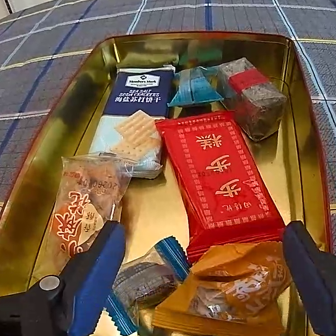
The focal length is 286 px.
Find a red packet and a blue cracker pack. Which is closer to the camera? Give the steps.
Red packet: at (220, 174), depth ≈ 18.1 cm
Blue cracker pack: at (141, 92), depth ≈ 23.4 cm
Comparison: 18.1 < 23.4
Closer: red packet
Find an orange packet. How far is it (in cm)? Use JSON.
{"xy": [234, 291], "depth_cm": 11.6}
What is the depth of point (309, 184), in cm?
16.5
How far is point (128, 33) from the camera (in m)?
0.34
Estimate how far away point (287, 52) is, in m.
0.23
